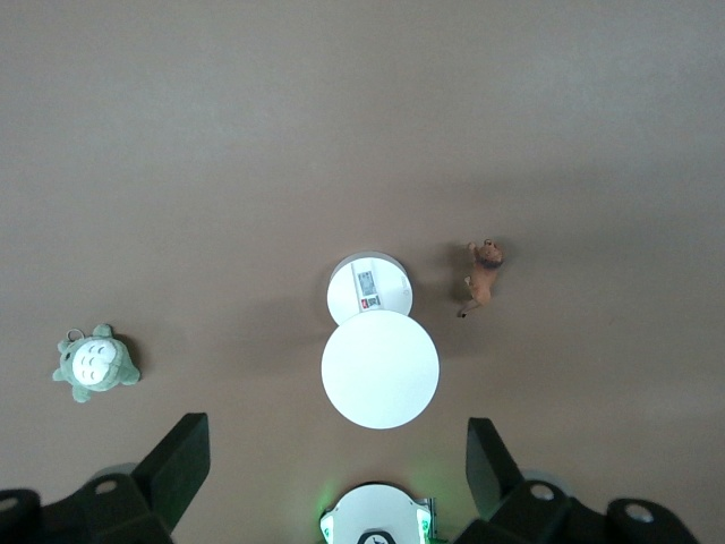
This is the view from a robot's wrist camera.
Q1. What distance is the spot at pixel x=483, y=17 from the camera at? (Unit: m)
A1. 0.538

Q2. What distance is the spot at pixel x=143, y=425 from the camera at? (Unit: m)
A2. 0.695

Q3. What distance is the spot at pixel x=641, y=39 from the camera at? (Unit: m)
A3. 0.549

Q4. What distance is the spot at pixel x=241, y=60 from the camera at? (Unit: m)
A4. 0.546

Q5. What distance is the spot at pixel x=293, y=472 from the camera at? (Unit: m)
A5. 0.727

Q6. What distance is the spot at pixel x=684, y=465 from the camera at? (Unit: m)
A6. 0.739

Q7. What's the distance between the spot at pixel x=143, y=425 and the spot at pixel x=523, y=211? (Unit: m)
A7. 0.668

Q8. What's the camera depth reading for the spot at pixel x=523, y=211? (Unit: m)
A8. 0.610

